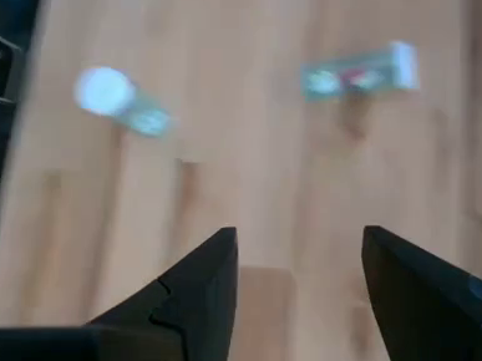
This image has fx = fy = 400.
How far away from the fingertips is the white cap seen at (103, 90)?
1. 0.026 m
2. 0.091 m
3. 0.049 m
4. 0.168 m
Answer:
4.
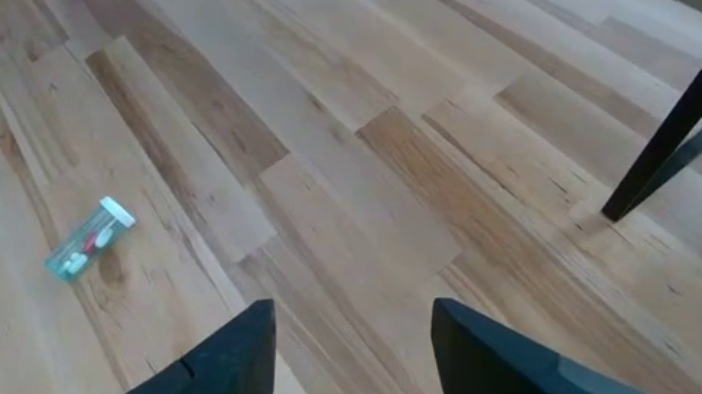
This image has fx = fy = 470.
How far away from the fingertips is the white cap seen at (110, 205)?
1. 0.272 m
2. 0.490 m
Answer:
1.
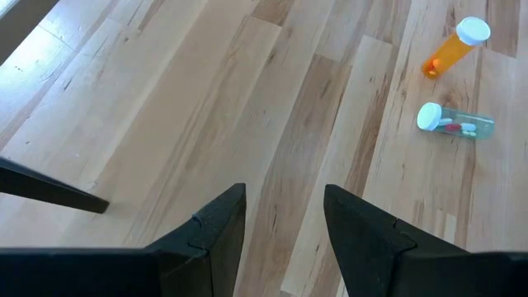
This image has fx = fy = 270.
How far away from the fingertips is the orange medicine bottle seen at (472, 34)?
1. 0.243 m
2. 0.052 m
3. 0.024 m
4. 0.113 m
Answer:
1.
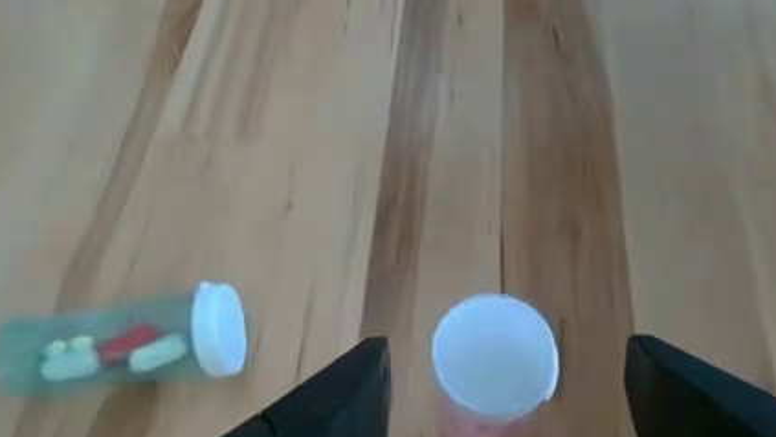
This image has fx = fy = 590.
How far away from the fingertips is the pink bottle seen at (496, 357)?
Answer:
0.014 m
